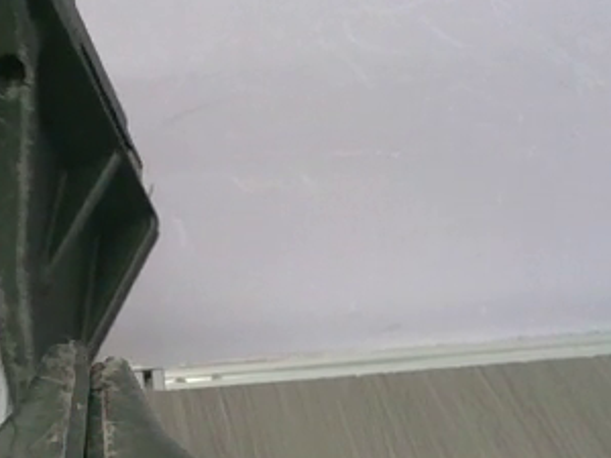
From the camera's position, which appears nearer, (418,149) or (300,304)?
(418,149)

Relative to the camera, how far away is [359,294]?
869 mm

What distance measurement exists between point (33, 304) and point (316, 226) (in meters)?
0.65

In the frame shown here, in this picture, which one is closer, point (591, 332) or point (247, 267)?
point (247, 267)

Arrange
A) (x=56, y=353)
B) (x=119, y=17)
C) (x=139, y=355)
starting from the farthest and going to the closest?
(x=139, y=355)
(x=119, y=17)
(x=56, y=353)

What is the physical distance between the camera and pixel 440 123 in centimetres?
79.3

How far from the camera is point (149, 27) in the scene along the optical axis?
692mm

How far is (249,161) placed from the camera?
771mm

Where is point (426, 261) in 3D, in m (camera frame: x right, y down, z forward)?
(0.107, 0.031, 0.865)

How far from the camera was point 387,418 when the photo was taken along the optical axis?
750mm

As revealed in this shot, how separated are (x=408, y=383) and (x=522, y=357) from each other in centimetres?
10.9

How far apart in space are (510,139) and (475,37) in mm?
102

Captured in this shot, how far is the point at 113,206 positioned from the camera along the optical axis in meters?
0.22

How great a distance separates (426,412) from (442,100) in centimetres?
25.9

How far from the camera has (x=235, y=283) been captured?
834 mm

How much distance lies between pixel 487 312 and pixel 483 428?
18.5cm

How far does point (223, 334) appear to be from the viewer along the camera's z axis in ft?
2.83

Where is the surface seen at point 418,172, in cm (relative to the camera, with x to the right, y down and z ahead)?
(9.3, -4.9, 81.4)

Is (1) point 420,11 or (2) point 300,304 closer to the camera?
(1) point 420,11

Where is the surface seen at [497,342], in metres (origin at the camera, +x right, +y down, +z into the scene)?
(0.175, 0.109, 0.887)

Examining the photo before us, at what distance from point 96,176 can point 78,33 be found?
0.111 ft

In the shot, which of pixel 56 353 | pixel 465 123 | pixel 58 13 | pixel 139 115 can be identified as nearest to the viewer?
pixel 56 353

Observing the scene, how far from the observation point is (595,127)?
2.715 feet
